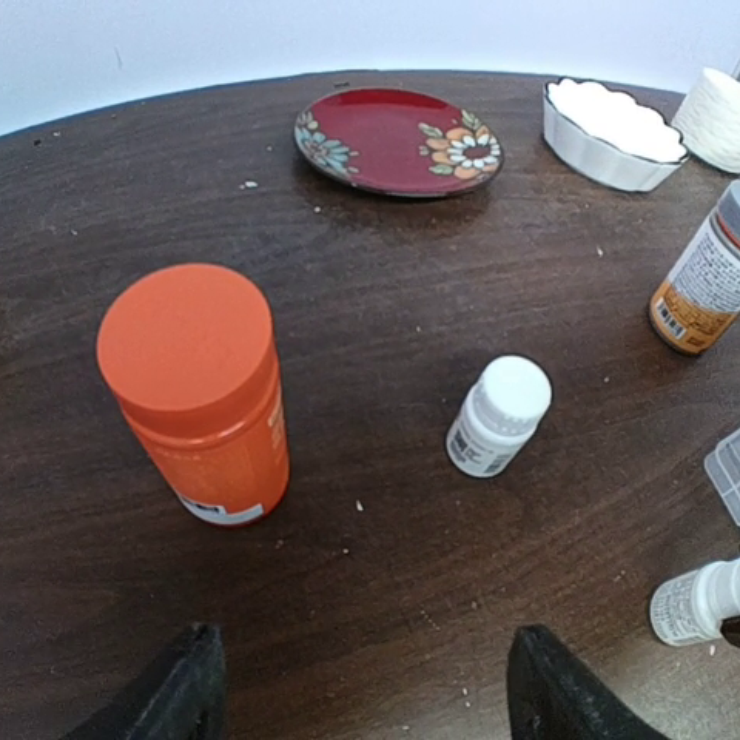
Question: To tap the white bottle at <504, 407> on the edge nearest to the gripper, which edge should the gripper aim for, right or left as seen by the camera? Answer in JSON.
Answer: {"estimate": "left"}

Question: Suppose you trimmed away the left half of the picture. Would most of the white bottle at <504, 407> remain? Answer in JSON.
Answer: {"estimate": "yes"}

